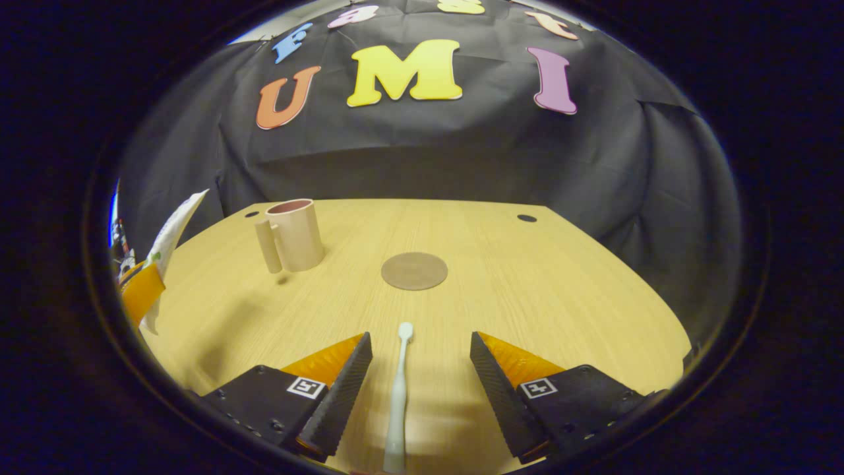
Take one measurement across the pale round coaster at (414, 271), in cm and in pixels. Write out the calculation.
Actual span: about 9.2 cm
Edges: (381, 271), (447, 271)
Span in the image = 447 - 381 = 66 px
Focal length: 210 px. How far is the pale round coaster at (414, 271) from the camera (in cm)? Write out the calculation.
Distance = focal length * actual span / span in the image = 210 * 9.2 / 66 = 29.3 cm
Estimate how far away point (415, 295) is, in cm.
24.7
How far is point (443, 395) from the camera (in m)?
0.127
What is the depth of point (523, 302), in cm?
23.0
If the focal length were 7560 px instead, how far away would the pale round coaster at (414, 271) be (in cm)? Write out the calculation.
Distance = focal length * actual span / span in the image = 7560 * 9.2 / 66 = 1053.8 cm
